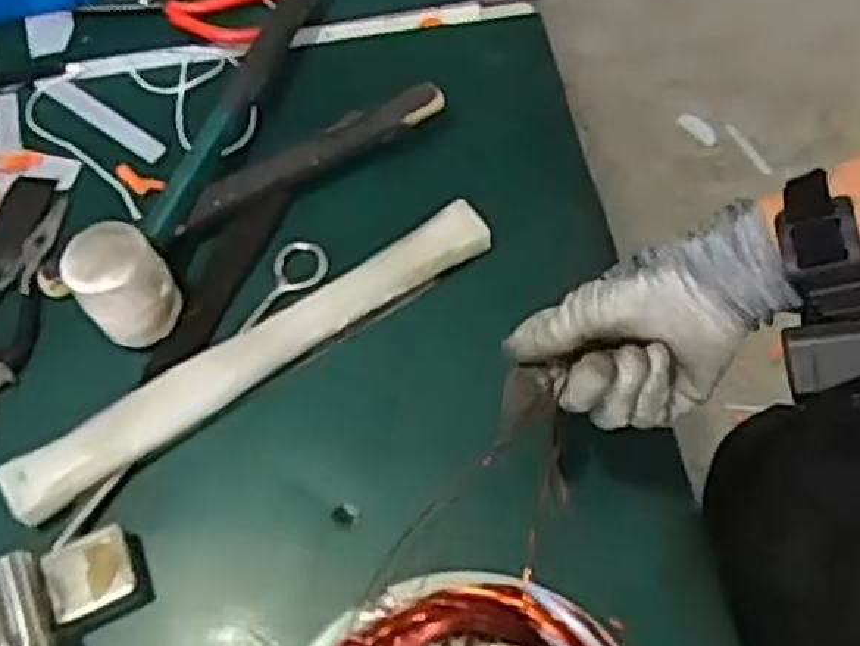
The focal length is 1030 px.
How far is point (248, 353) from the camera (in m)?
0.584
